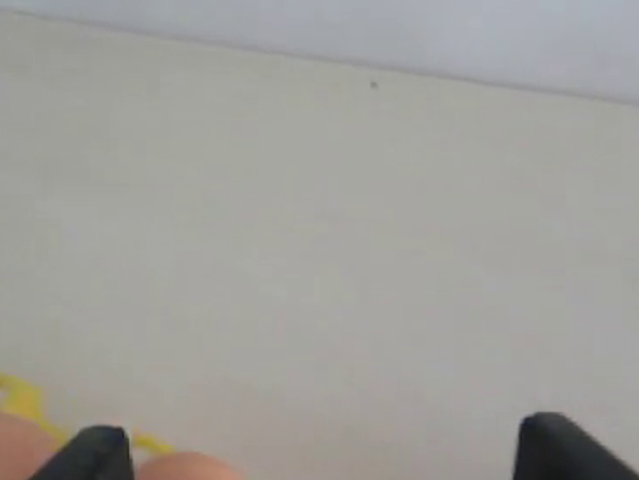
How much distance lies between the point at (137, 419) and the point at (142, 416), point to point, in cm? 0.2
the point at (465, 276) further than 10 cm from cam Yes.
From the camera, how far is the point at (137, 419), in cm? 27.7
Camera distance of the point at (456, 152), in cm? 34.3
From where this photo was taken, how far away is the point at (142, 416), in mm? 278
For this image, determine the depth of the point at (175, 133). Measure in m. 0.373
